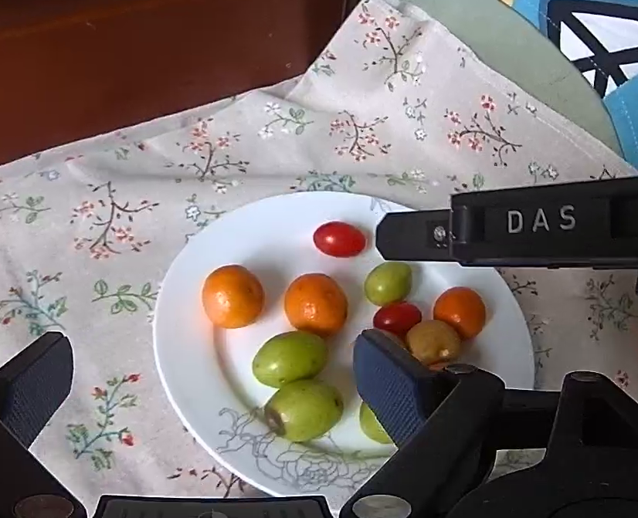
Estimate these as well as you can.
For this image, determine the depth of the white plate located at (191, 387). (in m) Round it.
=> 0.26 meters
What's the camera's distance to the brown wooden cabinet located at (59, 32)? (in m) Round it.
=> 0.30 meters
Does the surface at (525, 293) appear closer to the camera than the brown fruit located at (433, 340) in this picture? (yes/no)
=> no
Length of the straight line joining the brown wooden cabinet located at (59, 32) and the cherry tomato located at (339, 240)? (in m) Round it.
=> 0.21 meters
Need depth of the cherry tomato located at (339, 240) from the camera. (in m) Round it.
=> 0.34 meters
Can you tell how far the surface at (24, 272) is from the camera? (in m) Round it.
=> 0.30 meters
